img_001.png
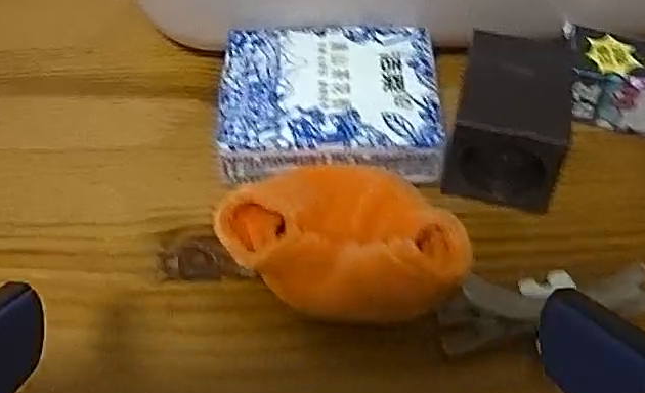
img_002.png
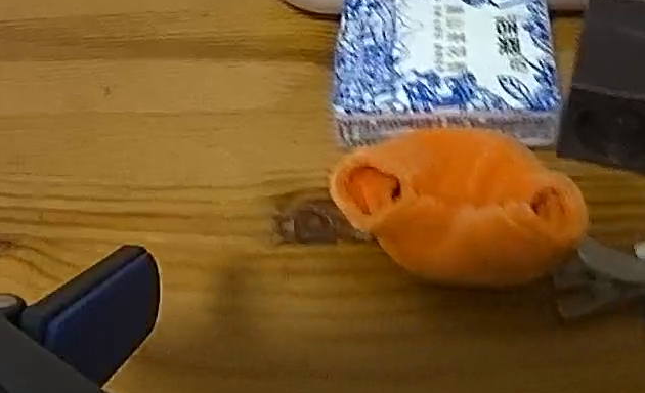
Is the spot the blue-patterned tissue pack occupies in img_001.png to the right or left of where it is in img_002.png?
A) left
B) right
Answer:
A
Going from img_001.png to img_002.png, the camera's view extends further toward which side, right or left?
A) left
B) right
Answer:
A
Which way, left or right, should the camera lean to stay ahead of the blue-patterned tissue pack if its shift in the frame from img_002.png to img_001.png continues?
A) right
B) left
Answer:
B
